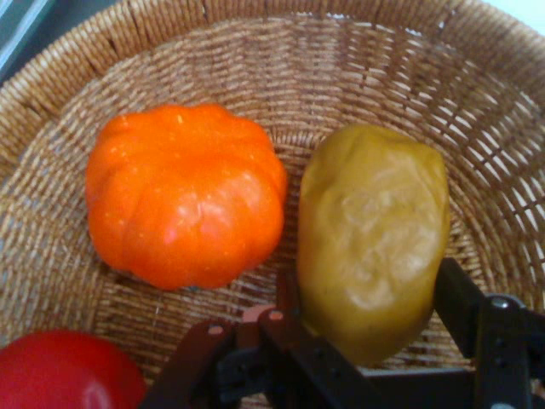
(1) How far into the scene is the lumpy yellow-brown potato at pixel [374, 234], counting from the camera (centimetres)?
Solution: 16.7 cm.
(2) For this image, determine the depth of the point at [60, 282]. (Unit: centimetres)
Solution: 21.8 cm from the camera.
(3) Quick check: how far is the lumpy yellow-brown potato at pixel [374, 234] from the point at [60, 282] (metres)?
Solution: Close to 0.134 m.
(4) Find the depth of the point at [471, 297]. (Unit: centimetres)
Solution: Roughly 14.8 cm from the viewpoint.
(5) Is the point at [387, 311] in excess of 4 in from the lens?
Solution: Yes.
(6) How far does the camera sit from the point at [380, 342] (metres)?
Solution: About 0.166 m.
